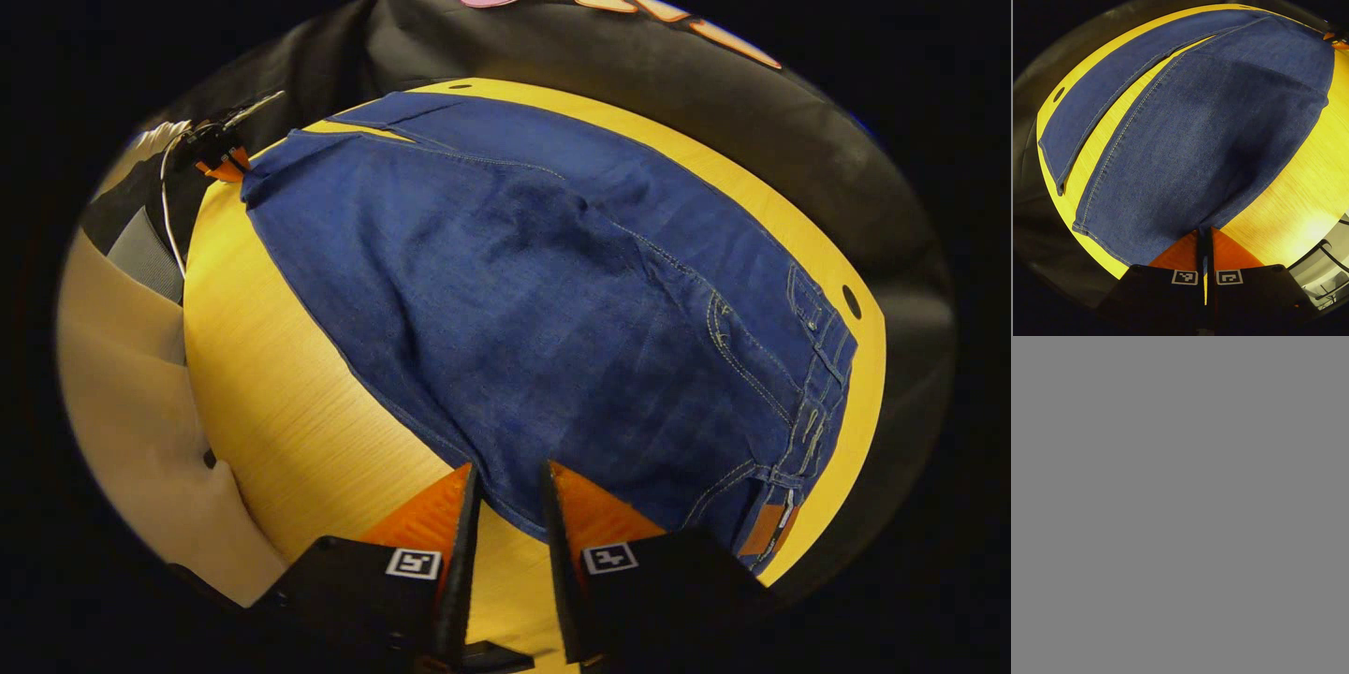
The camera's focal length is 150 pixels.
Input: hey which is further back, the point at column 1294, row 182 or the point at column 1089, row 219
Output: The point at column 1089, row 219
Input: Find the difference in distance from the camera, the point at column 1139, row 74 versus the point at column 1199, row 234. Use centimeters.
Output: 5.8 cm
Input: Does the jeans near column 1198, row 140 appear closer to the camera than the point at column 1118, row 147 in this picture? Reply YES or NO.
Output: YES
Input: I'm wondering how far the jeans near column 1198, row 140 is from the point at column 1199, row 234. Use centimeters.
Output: 10.1 cm
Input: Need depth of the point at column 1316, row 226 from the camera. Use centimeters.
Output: 9.8 cm
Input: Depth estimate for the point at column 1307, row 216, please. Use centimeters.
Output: 10.4 cm
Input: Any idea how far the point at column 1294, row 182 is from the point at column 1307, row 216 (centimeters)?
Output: 4.5 cm
